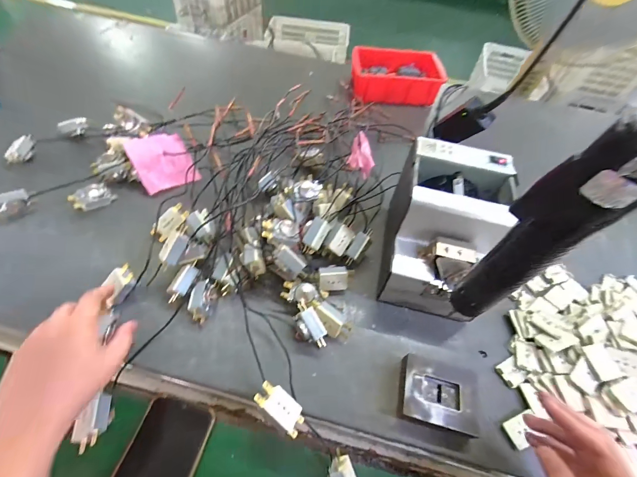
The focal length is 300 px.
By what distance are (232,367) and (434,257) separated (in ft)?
0.88

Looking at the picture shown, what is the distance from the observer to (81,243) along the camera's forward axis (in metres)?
0.43

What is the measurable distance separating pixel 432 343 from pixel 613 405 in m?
0.19

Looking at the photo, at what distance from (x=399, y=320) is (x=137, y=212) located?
432mm

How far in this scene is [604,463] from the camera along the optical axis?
9.22 inches

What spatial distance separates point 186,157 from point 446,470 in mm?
557

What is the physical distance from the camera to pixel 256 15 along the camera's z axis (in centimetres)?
204.8

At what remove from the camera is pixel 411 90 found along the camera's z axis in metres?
0.65

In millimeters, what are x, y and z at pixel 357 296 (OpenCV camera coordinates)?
(53, 80, 420)

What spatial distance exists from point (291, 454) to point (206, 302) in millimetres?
199

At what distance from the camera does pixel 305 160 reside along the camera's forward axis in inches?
20.10

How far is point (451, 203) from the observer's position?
12.46 inches

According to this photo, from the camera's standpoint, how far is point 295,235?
1.306 ft

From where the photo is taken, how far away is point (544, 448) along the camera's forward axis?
0.26m

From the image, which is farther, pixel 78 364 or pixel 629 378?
pixel 629 378

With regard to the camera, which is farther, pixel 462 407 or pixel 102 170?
pixel 102 170

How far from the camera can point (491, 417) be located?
0.34 metres

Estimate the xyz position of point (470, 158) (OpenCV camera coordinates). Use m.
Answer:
(0.191, -0.101, 0.380)

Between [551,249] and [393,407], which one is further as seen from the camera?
[393,407]

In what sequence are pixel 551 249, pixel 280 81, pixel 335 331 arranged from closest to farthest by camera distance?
1. pixel 551 249
2. pixel 335 331
3. pixel 280 81

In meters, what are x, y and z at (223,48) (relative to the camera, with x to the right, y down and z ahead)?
(-0.575, -1.152, 1.832)

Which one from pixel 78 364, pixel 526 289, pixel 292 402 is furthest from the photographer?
pixel 526 289

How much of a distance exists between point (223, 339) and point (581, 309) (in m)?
0.47
